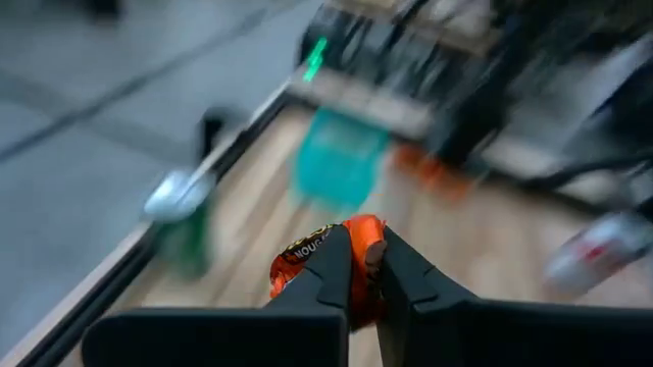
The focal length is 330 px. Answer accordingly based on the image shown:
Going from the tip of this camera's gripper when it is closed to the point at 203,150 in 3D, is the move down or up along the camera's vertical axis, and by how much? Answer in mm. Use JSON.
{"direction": "up", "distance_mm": 82}

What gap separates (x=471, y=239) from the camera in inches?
21.00

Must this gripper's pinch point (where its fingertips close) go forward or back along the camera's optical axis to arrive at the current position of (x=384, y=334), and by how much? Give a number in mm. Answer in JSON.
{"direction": "back", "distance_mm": 21}

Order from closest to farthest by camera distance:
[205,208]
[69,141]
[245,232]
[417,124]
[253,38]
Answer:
[205,208], [245,232], [417,124], [69,141], [253,38]

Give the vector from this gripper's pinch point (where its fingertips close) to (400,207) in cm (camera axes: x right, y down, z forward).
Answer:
(10.9, 1.6, 44.1)

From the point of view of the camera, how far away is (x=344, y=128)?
62.8 cm

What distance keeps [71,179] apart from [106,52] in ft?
4.436

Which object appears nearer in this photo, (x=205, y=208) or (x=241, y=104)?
(x=205, y=208)

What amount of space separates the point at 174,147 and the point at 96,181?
16.52 inches

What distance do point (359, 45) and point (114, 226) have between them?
86.74 inches

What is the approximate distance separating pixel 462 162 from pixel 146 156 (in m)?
1.610

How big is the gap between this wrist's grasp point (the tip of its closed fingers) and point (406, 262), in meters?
0.032

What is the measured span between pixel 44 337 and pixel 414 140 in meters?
0.627

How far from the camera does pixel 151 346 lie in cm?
3.5

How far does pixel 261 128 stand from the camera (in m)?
0.609

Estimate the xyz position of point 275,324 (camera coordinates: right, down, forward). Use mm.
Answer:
(-6, 15, 35)

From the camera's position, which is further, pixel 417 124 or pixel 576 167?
pixel 417 124

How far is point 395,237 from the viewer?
9.6 cm

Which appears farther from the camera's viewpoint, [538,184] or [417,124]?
[417,124]

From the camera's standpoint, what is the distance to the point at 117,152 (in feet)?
5.503

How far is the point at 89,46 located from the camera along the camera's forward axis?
93.26 inches

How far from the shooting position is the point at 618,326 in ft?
0.116

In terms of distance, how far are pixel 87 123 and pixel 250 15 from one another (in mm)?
2282

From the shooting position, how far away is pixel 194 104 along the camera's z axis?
7.003 ft

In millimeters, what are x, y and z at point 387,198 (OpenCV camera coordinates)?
(99, 20, 559)

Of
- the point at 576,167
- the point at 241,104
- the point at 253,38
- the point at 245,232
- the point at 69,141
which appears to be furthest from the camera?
the point at 253,38

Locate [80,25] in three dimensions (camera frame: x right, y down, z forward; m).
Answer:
(-1.939, -1.253, 2.550)
